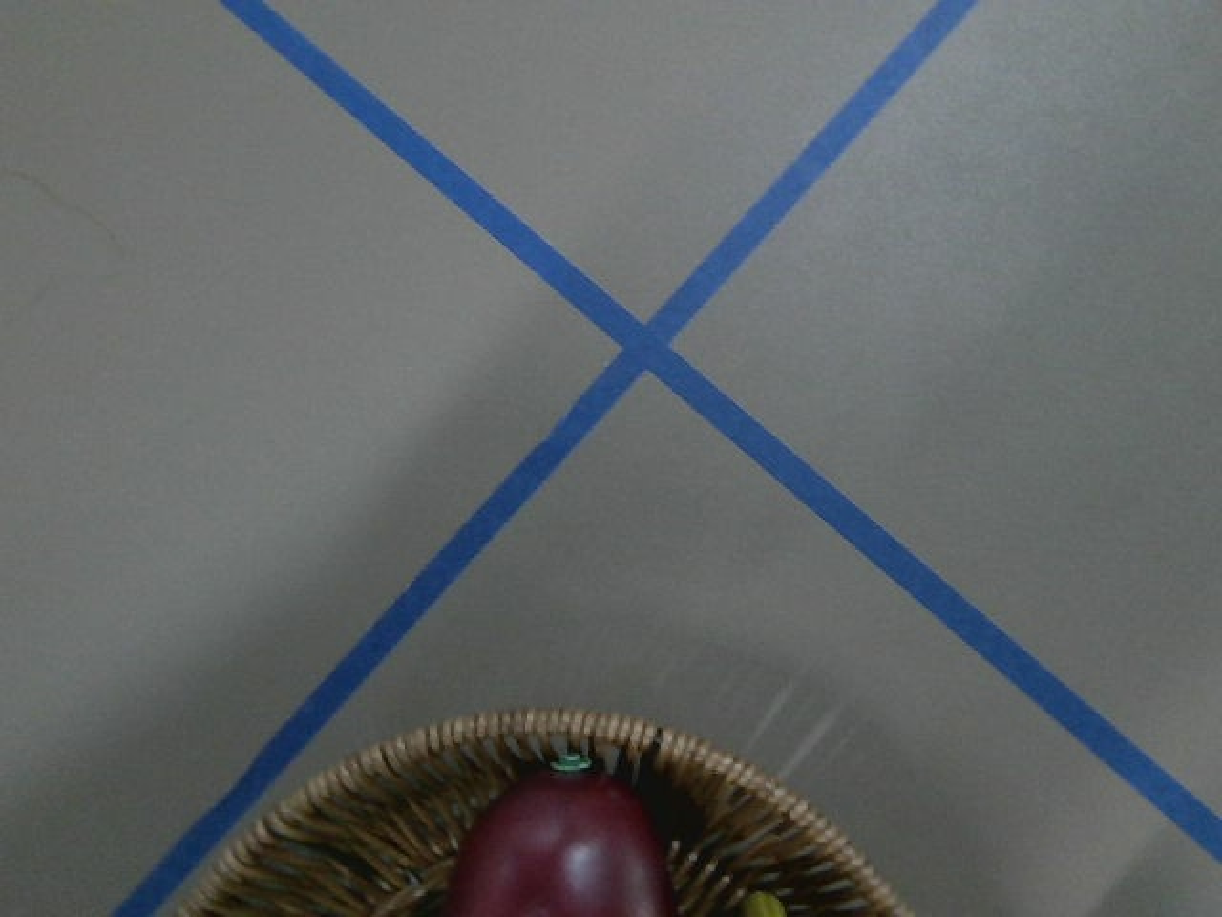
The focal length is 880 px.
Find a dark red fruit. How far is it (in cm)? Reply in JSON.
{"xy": [566, 845], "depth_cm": 22.4}
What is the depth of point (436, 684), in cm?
28.2
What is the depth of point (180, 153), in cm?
30.1
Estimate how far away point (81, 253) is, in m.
0.301
